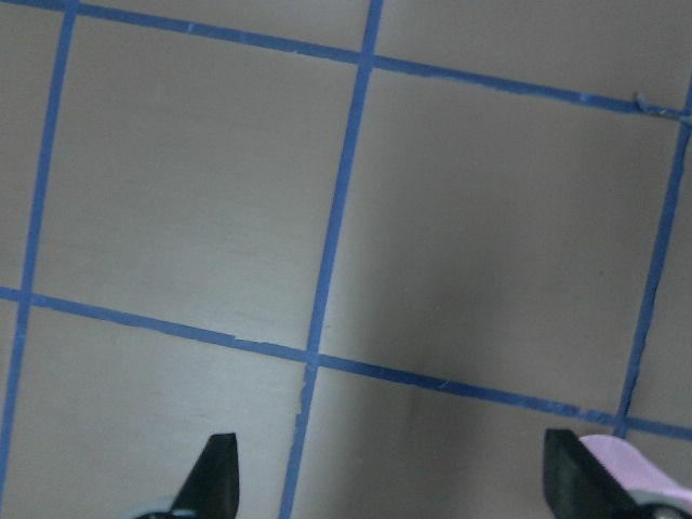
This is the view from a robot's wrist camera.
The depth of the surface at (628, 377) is 15.1 inches.
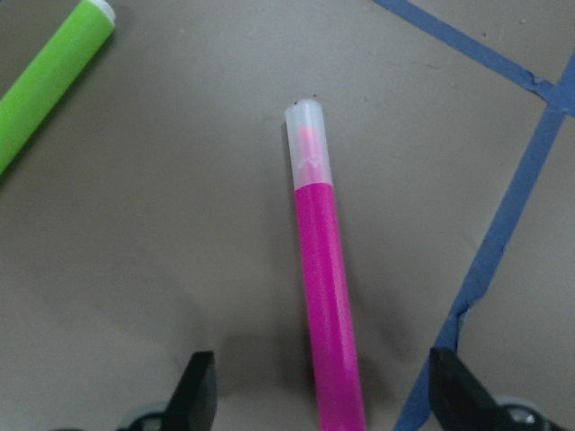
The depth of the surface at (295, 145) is 6.8 inches.
